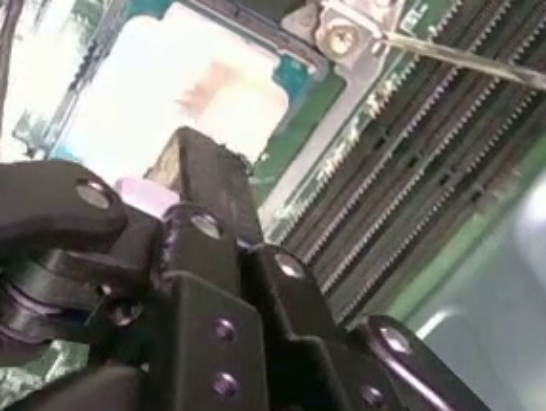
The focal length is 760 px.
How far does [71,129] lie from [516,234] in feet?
0.390

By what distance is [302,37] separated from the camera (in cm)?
18.0

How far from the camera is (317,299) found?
0.414 feet

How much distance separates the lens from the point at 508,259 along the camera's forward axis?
0.209 meters

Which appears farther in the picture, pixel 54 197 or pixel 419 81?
pixel 419 81

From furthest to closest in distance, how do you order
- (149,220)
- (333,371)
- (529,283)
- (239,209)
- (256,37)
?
1. (529,283)
2. (256,37)
3. (239,209)
4. (149,220)
5. (333,371)

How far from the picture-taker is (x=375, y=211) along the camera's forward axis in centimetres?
20.6

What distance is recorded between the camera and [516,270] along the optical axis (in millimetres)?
205

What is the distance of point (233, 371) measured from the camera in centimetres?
8.5

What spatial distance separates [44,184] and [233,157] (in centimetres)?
6.5

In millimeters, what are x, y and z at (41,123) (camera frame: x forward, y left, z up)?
(181, 57, 20)

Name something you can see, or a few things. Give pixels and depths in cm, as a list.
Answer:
- thin socket lever (514, 73): 18.8 cm

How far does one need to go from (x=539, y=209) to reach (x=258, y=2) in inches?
3.63

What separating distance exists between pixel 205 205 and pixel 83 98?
0.054 m

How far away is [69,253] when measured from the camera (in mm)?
101

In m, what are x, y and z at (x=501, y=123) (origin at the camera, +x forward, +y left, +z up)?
(0.198, -0.055, 0.020)

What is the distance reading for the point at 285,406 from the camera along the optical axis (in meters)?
0.104
